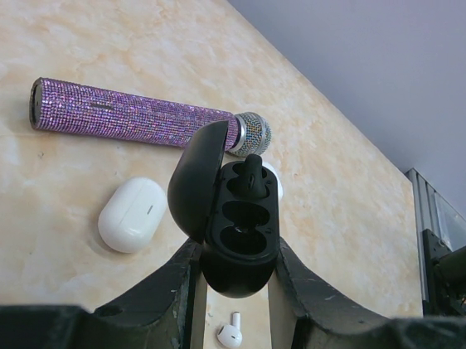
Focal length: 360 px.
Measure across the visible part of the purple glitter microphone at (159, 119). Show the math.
Real span ≈ 22.7 cm
Opposite edges: (30, 102), (270, 134)
Apparent span = √((270 - 30)² + (134 - 102)²) = 242 px
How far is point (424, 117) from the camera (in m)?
0.73
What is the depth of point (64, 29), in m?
0.35
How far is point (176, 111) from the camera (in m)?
0.32
